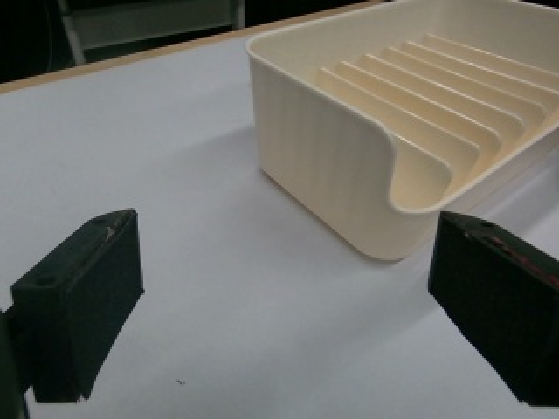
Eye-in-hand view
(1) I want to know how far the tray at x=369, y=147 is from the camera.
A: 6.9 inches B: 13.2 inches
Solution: A
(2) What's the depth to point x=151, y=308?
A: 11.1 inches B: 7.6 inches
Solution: B
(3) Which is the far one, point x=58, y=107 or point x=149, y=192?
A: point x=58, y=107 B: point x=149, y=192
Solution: A
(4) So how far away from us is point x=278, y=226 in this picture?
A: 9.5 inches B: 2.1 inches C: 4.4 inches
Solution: A
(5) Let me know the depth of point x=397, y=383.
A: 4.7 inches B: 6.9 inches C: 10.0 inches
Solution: B
